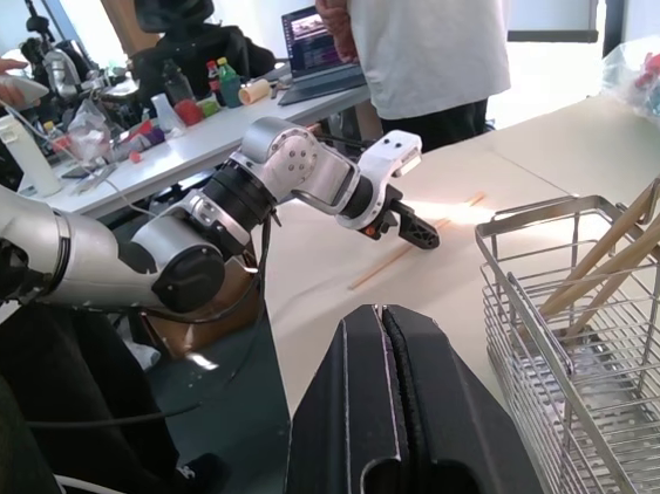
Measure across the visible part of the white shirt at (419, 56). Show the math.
True size ≈ 29.5 cm
Edge pixels: (360, 60), (505, 51)
Size in the image = √((505 - 360)² + (60 - 51)²) = 145 px
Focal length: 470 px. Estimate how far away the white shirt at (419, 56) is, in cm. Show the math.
Distance = focal length × true size / size in the image = 470 × 29.5 / 145 = 95.6 cm
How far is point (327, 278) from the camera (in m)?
0.567
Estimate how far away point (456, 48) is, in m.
0.933
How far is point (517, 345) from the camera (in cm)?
32.5
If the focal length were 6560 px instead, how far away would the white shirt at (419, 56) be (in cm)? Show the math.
Distance = focal length × true size / size in the image = 6560 × 29.5 / 145 = 1334.6 cm
